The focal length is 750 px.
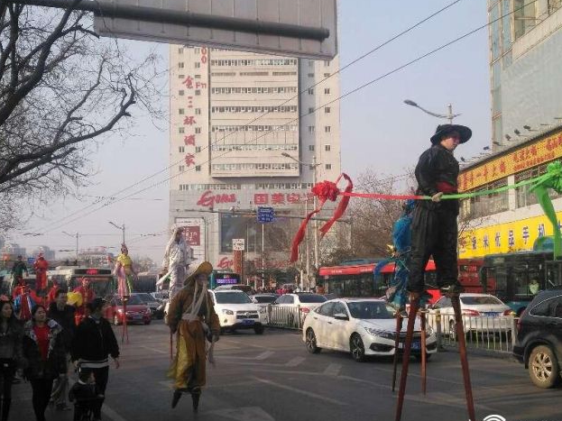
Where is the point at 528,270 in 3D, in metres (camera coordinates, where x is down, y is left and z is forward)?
(2.15, -8.79, 26.74)

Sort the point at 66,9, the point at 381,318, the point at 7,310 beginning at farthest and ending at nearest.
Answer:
the point at 381,318, the point at 66,9, the point at 7,310

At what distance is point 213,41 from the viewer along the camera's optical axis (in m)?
12.3

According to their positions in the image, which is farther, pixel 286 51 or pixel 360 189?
pixel 360 189

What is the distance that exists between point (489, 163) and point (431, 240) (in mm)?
36208

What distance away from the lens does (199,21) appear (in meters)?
12.2

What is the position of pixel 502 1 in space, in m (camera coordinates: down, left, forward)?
(-12.19, -12.93, 44.12)

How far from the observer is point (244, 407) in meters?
10.6

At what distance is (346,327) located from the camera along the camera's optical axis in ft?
58.8

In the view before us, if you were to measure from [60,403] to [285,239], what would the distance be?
60828mm

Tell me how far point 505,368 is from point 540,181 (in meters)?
9.76

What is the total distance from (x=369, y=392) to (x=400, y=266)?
2.38 m

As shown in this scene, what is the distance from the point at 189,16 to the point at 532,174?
27.5 metres

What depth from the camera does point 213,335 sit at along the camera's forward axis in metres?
10.7

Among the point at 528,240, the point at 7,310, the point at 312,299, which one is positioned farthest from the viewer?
the point at 528,240

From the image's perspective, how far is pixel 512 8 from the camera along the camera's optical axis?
42666mm

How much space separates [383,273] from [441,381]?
60.8 feet

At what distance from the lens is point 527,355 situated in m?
13.1

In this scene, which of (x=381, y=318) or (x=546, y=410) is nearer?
(x=546, y=410)

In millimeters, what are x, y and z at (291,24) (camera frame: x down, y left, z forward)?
(-3151, -183, 12809)

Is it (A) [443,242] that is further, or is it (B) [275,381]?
(B) [275,381]

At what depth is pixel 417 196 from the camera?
736 cm

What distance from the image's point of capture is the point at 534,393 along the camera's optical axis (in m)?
11.9
